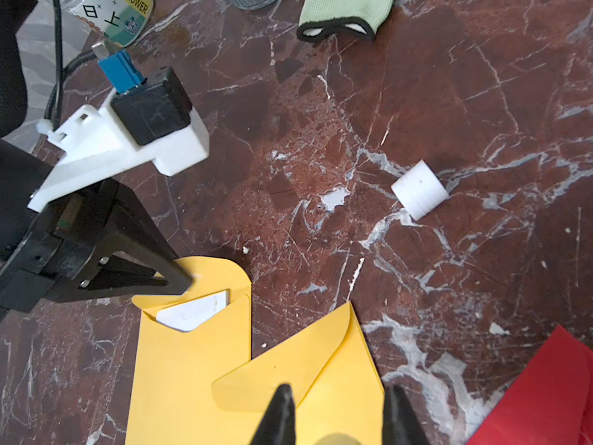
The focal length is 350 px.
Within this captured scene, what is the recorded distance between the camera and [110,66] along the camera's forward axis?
0.595ft

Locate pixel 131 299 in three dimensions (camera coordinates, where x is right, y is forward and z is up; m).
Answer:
(-0.141, 0.330, -0.061)

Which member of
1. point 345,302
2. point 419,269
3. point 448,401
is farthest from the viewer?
point 345,302

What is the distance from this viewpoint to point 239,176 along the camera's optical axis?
296 millimetres

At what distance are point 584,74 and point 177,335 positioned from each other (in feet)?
1.006

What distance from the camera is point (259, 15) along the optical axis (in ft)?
1.136

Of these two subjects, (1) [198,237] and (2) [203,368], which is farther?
(1) [198,237]

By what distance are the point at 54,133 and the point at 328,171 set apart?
16.4 cm

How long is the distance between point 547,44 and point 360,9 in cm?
13.2

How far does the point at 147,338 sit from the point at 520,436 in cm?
26.3

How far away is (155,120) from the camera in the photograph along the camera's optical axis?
0.188 meters

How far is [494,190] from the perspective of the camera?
0.179 metres

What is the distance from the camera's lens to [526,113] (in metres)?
0.178

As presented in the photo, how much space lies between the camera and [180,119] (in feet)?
0.619

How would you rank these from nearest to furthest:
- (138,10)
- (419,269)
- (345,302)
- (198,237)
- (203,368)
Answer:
(419,269) < (345,302) < (203,368) < (198,237) < (138,10)

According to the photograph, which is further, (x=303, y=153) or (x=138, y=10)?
(x=138, y=10)

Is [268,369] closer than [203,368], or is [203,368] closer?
[268,369]

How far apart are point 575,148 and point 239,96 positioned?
0.263m

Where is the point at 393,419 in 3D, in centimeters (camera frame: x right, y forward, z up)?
(2.2, 7.9, -4.1)

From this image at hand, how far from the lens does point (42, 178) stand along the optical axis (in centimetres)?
21.5

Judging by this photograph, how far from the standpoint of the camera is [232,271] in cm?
26.9

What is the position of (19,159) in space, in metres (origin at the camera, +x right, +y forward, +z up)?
(-0.152, 0.213, 0.033)

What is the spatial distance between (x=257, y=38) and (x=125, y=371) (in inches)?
11.56
